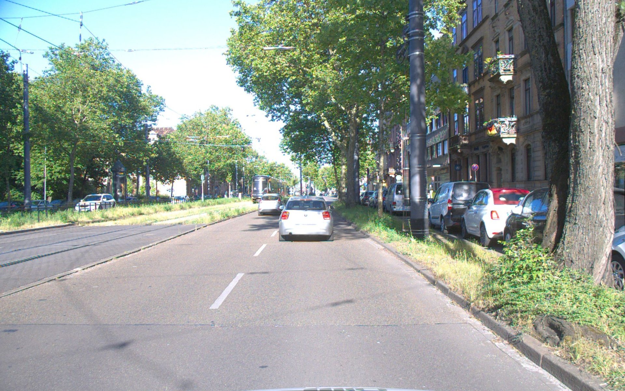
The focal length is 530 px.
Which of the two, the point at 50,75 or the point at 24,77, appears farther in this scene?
the point at 50,75

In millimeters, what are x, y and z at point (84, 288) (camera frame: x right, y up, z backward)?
(-3898, -1532, -8773)

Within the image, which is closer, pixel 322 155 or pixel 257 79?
pixel 257 79

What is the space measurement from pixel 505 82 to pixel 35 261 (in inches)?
1185

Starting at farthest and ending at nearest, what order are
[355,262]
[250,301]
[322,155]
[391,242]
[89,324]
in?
[322,155]
[391,242]
[355,262]
[250,301]
[89,324]

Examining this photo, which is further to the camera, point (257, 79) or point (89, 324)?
point (257, 79)

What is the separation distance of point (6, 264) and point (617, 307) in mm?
11659

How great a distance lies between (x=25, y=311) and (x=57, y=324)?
102cm

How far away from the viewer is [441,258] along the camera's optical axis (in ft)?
37.4

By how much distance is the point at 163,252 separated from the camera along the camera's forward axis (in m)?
14.2

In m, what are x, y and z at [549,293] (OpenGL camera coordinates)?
(2.51, -1.04, -5.69)

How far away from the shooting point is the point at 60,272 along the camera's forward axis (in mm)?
10304

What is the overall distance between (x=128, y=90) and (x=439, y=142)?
33201 millimetres

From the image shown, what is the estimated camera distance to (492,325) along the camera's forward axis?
6.19 metres

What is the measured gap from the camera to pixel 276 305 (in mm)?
7312

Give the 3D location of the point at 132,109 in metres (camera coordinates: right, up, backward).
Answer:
(-22.20, 9.45, -62.97)

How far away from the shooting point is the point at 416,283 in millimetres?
9155

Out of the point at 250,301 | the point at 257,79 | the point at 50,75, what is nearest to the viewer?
the point at 250,301

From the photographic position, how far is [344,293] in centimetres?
825

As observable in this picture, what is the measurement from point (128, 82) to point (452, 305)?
51696 mm

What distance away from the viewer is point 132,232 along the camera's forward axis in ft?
66.8

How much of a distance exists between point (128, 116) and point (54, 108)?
50.7ft

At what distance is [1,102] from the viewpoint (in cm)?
4143
